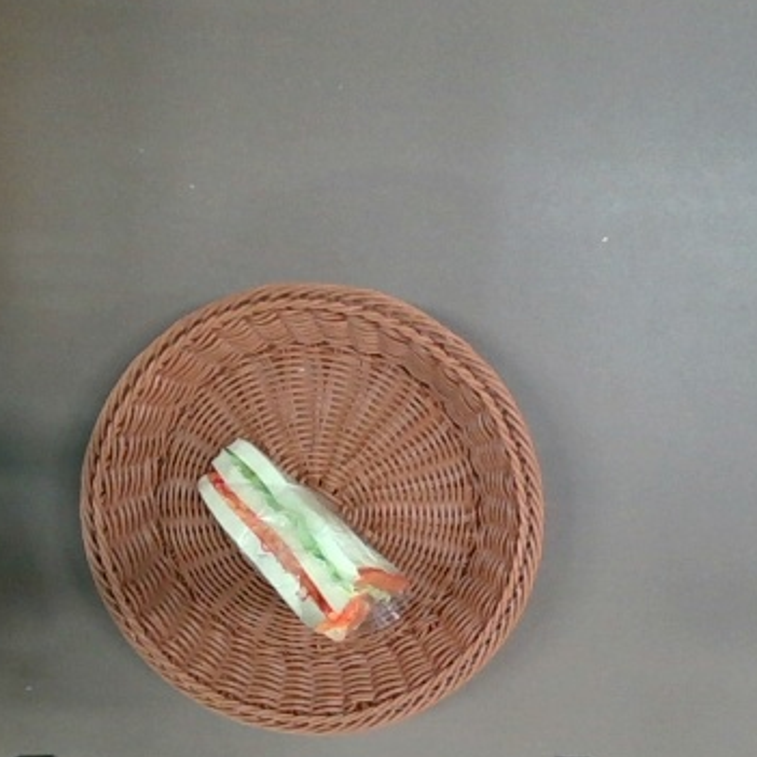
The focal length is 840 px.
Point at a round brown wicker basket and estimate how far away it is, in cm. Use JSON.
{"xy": [391, 387], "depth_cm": 54.8}
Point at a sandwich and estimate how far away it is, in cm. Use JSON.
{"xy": [305, 538], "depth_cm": 49.1}
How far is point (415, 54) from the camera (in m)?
0.515
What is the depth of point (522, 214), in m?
0.535
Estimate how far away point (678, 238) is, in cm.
53.4
